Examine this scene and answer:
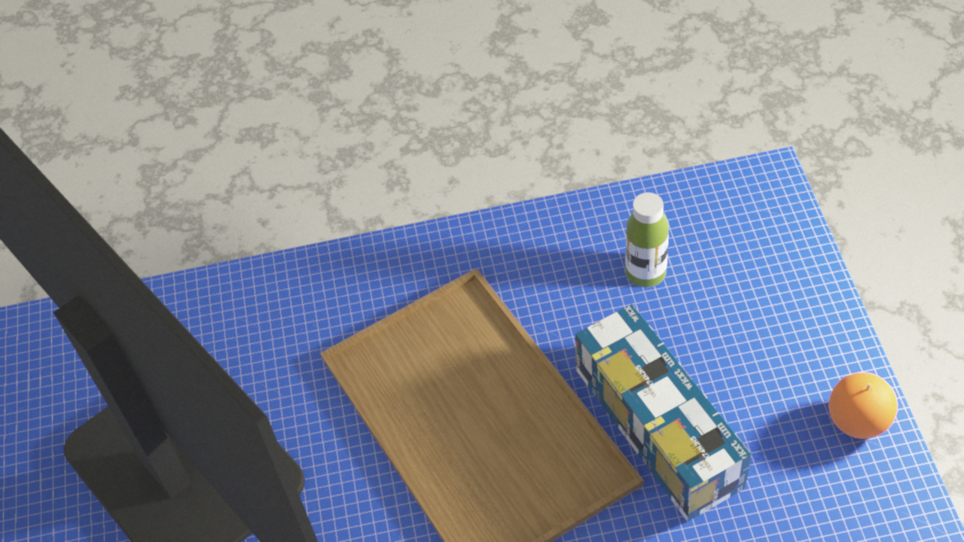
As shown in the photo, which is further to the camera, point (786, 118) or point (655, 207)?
point (786, 118)

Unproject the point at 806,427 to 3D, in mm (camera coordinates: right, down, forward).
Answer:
(322, 156, 1347)

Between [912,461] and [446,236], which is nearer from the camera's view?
[912,461]

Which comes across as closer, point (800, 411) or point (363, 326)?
point (800, 411)

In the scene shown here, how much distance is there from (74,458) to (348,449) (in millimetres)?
279

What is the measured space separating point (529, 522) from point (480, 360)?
0.629 ft

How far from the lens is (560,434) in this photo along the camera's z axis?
4.464 ft

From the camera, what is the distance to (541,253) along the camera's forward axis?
149.9cm

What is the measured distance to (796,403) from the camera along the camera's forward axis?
4.475 feet

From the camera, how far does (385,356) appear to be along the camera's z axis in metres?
1.43

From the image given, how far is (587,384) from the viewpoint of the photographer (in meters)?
1.39

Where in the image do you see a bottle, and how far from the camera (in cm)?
(647,242), 139.6 cm

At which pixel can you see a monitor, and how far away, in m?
(149, 389), 1.174 m

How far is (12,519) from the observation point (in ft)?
4.45

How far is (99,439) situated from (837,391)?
0.74 meters

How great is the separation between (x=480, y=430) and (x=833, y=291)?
40.5 centimetres

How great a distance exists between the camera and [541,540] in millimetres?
1287

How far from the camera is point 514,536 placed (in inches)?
51.17

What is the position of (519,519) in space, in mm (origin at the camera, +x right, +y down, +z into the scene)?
(36, 240, 1309)
